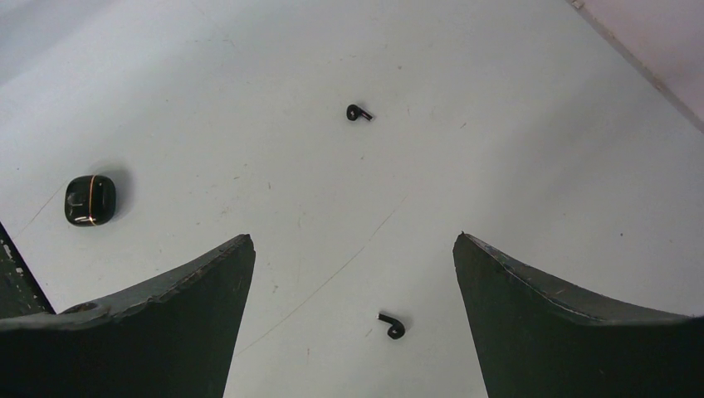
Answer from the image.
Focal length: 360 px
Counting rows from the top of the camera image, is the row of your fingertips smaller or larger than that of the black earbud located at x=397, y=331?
smaller

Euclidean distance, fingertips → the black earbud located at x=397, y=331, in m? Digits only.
0.240

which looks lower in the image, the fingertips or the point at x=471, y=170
the fingertips

